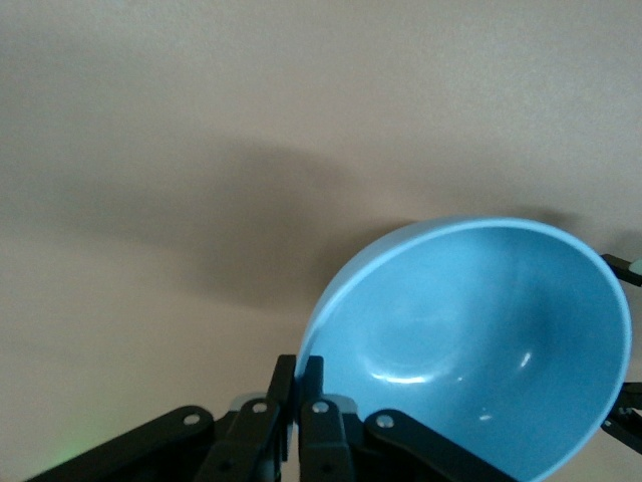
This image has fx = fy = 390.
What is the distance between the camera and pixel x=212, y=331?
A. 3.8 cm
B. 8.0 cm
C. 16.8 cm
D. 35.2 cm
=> D. 35.2 cm
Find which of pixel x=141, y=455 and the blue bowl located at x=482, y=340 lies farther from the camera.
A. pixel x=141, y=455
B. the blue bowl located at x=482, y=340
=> B. the blue bowl located at x=482, y=340
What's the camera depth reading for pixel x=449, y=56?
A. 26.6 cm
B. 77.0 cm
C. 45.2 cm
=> A. 26.6 cm
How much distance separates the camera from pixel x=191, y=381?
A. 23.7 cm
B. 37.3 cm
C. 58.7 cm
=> B. 37.3 cm
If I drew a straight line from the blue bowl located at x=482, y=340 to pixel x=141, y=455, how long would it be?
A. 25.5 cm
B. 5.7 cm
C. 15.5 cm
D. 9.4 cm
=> C. 15.5 cm
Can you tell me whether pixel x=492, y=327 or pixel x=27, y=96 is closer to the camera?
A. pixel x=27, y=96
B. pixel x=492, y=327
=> B. pixel x=492, y=327
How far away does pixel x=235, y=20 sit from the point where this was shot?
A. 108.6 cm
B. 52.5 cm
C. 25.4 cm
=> C. 25.4 cm
